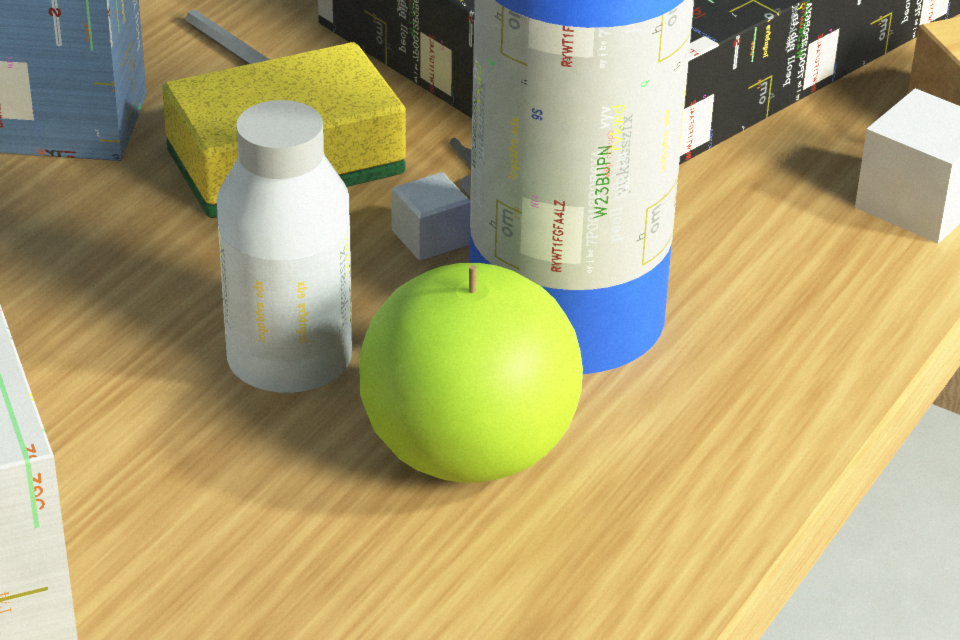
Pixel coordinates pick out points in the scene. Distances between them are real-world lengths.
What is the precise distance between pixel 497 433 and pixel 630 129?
116 mm

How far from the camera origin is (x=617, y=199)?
802 mm

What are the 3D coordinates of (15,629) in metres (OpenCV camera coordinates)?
(-0.147, 0.098, 0.719)

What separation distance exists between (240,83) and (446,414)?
0.787 feet

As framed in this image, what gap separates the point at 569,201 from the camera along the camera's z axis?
79.9 centimetres

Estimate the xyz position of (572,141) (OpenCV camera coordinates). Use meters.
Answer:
(0.032, -0.062, 0.784)

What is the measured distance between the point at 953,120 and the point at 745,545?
0.764 ft

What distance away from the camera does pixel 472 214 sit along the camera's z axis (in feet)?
2.758

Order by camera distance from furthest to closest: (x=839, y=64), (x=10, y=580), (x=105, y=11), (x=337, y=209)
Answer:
1. (x=839, y=64)
2. (x=105, y=11)
3. (x=337, y=209)
4. (x=10, y=580)

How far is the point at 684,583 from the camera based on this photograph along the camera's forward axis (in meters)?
0.764

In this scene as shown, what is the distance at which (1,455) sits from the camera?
68.2cm

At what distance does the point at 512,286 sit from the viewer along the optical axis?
2.544ft

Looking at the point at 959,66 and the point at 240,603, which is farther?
the point at 959,66

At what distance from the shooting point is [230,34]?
3.347 feet

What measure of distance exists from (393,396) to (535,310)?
5.6 cm

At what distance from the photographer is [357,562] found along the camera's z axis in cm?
76.9
